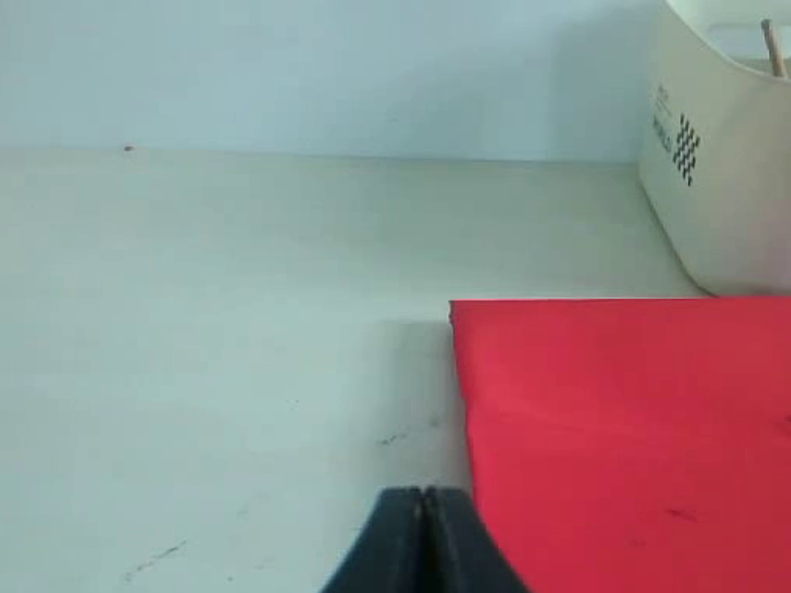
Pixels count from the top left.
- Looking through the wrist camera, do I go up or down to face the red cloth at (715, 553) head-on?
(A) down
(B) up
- A
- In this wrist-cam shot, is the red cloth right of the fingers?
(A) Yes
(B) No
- A
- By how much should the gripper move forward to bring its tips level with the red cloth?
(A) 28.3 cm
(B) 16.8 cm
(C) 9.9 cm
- B
